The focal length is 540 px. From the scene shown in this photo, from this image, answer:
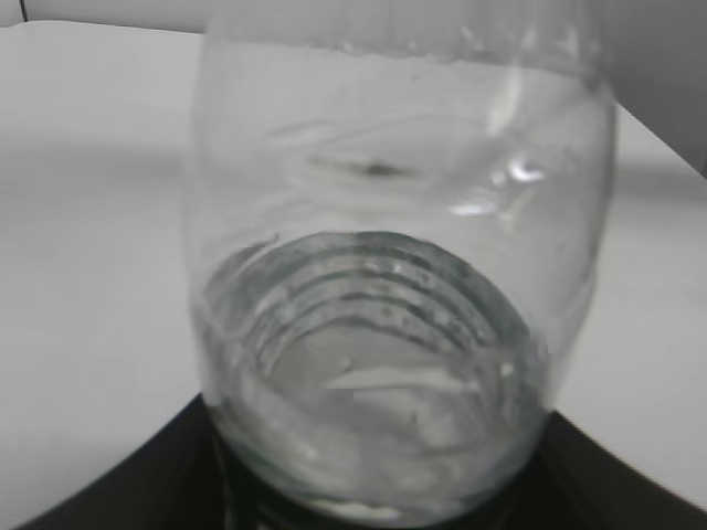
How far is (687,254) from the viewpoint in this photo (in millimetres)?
262

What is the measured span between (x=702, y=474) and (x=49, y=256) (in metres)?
0.238

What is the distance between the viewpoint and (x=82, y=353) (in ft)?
0.581

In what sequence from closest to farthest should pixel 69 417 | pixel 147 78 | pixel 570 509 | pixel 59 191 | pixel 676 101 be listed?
pixel 570 509, pixel 69 417, pixel 59 191, pixel 147 78, pixel 676 101

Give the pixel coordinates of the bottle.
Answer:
[398, 276]

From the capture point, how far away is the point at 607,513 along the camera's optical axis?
6.8 cm

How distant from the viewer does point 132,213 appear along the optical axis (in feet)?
0.837

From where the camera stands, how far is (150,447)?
86 mm

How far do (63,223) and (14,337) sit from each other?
0.073 meters

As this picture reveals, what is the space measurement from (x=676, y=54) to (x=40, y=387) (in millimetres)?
572

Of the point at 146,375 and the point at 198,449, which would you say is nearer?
the point at 198,449

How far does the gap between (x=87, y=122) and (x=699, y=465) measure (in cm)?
35.9

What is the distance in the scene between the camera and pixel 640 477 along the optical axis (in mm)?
77

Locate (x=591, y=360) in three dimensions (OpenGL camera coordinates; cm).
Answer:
(8.4, -4.0, -19.4)

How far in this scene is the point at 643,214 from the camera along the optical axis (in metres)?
0.295

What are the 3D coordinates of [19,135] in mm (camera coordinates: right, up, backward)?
(-197, 66, -324)

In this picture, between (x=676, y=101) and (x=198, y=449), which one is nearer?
(x=198, y=449)

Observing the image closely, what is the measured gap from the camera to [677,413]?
0.176 m
